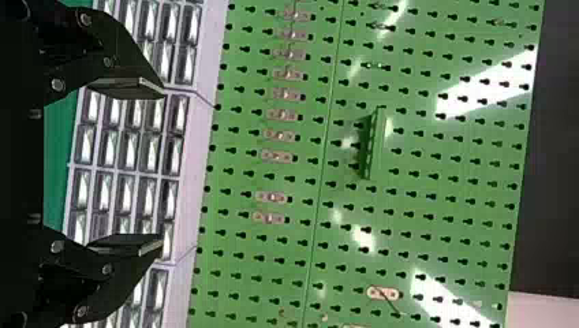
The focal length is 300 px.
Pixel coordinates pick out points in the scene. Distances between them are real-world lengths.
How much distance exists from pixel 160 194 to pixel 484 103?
781 millimetres

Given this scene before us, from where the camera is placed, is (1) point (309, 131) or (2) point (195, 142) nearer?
(2) point (195, 142)

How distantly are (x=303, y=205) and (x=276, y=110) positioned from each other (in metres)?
0.241

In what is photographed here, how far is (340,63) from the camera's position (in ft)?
2.367

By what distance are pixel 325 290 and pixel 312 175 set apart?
28.2 centimetres

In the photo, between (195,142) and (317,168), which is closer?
(195,142)

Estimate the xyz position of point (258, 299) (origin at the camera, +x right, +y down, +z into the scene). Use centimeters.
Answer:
(-7.8, 32.5, 71.7)

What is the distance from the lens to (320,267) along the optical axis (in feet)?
2.371

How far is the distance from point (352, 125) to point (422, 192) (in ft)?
0.776

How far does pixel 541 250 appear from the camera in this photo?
2.624 feet

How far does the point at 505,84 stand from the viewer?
28.95 inches

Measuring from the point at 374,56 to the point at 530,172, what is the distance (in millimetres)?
541

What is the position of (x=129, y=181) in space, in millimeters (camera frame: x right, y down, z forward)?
(-306, 27, 555)

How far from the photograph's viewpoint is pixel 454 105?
725 mm

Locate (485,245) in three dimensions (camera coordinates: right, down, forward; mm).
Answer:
(488, 197, 732)

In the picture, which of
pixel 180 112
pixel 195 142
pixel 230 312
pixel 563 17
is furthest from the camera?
pixel 563 17

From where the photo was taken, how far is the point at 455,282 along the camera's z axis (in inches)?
28.34

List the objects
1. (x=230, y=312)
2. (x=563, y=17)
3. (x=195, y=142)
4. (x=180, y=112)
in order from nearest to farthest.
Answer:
(x=180, y=112)
(x=195, y=142)
(x=230, y=312)
(x=563, y=17)

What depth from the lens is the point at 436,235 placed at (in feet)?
2.358

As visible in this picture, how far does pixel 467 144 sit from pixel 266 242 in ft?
1.800

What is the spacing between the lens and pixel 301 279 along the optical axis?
0.716 m

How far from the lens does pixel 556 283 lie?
0.799 metres

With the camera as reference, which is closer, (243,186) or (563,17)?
(243,186)
